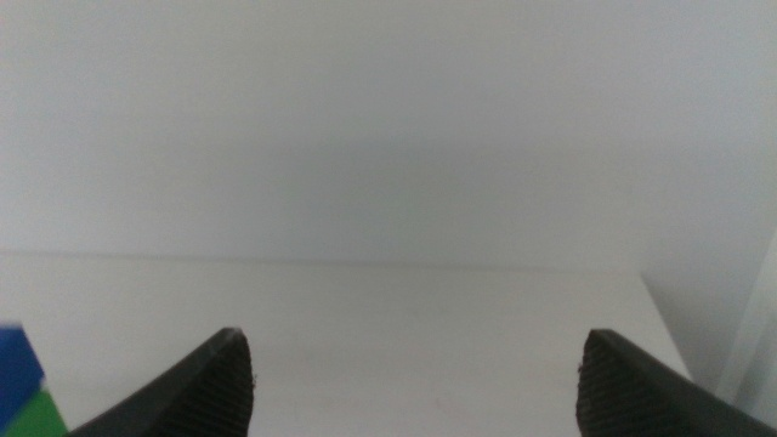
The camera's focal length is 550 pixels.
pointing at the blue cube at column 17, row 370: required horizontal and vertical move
24.1 centimeters to the left and 13.8 centimeters down

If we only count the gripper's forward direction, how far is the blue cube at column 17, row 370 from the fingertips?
19.1 centimeters

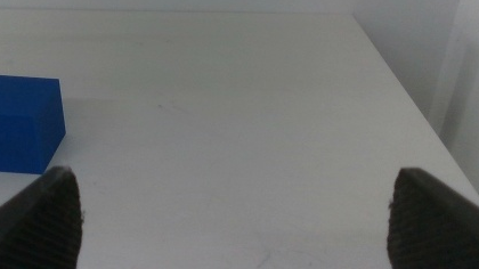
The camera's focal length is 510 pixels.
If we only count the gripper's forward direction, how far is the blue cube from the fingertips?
21.4 centimeters

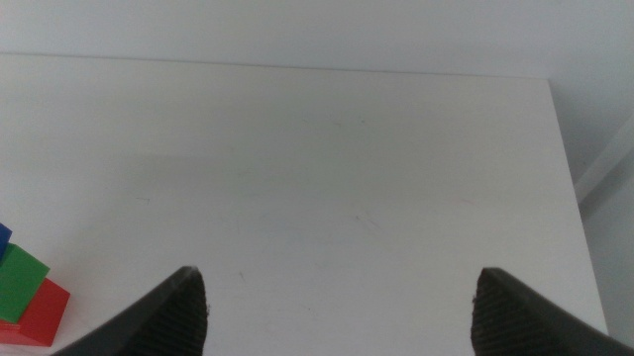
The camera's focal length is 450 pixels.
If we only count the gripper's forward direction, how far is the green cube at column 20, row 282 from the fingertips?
20.0 centimeters

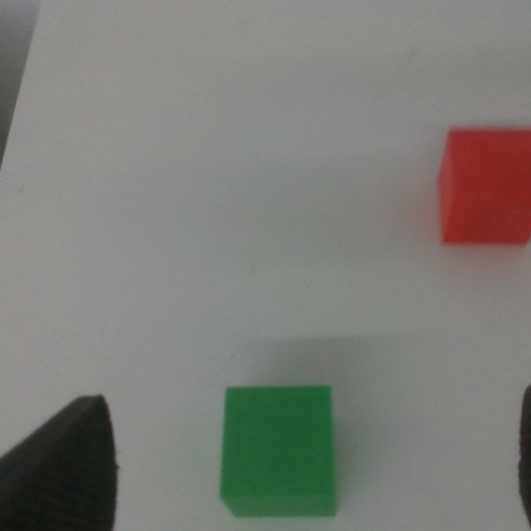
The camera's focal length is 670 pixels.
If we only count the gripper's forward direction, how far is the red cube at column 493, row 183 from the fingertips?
25.1 centimeters

